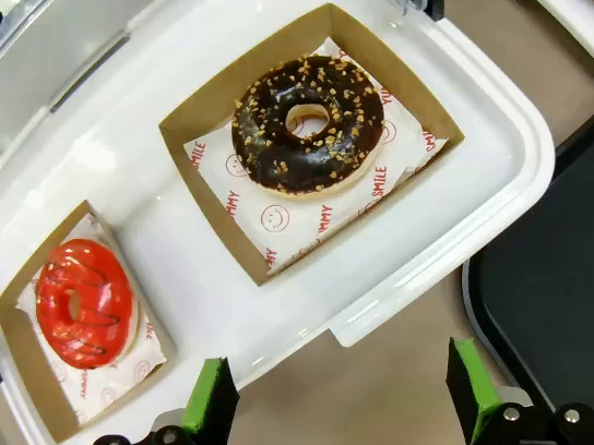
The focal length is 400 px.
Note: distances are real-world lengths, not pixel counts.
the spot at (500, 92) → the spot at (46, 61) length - 33.9cm
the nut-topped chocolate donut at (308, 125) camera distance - 24.1cm
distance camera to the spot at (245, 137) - 22.8cm
